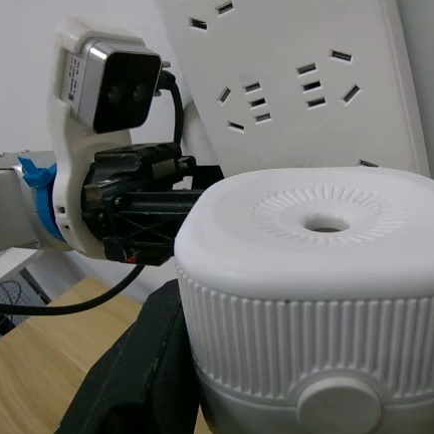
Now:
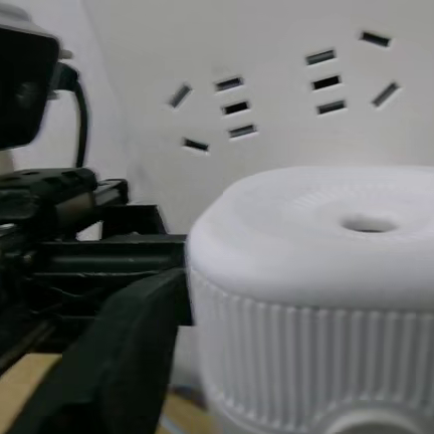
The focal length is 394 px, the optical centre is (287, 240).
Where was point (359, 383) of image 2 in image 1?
moved
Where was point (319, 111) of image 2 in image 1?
[309, 104]
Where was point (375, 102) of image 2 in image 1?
[344, 99]
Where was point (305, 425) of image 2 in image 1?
moved
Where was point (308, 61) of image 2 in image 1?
[299, 72]
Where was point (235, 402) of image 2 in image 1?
moved
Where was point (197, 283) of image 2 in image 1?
moved
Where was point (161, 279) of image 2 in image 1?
on the gripper
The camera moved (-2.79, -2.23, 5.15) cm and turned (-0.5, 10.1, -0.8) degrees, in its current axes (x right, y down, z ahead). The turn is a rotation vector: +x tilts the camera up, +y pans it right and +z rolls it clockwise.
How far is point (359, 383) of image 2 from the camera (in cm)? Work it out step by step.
Match in image 1: it moved, so can't triangulate
Depth by eye ~ 6.0 cm
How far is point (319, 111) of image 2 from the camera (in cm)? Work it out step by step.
Match in image 1: (309, 104)
Lens distortion: small
Corrected for the turn = (309, 104) rotated by (0.5, -10.1, 0.8) degrees = (241, 99)
Parallax in x = 241 - 319 = -78 px
Pixels from centre = 241 - 287 = -46 px
Depth = (focal length * move right - pixels from centre * move ahead) / parallax = (394 * (-2.79) - (-46) * 5.15) / (-78) = (-1099.26 - (-236.9)) / (-78) = -862.36 / (-78) = 11.1 cm
